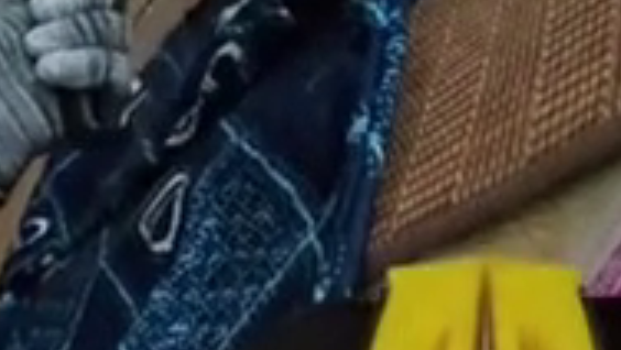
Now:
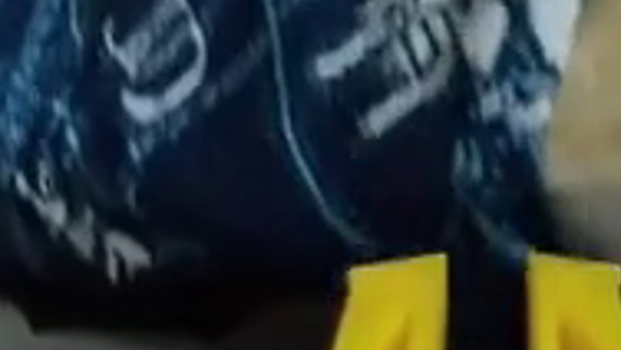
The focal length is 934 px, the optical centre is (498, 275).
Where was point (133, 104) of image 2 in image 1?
out of view
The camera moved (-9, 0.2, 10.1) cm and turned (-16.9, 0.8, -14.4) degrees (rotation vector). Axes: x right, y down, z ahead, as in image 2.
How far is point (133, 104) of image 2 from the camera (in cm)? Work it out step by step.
Same point in image 1: out of view, so can't triangulate
Depth ≈ 39.8 cm
